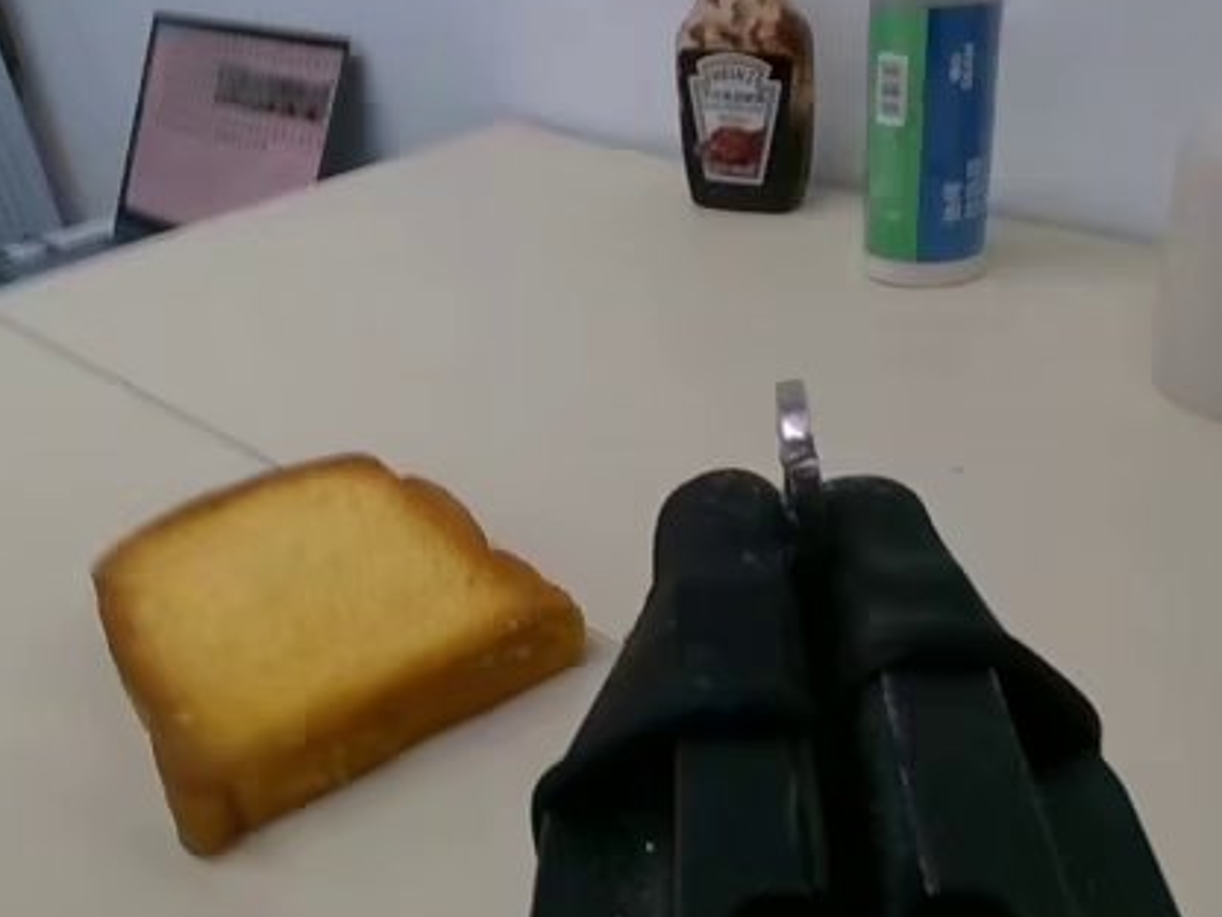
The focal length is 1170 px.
Question: Tell me if the bread slice @ (312, 615) would slide into a 6 centimeters opening without touching the sides.
Answer: No.

Question: Which of these is closer to the viewer: the laptop or the bread slice @ (312, 615)?
Answer: The bread slice.

Question: Estimate, in the real 3D scene, the distance from the laptop @ (233, 121) to the bread slice @ (312, 615). Report lengths in cm.
Answer: 81.8 centimeters.

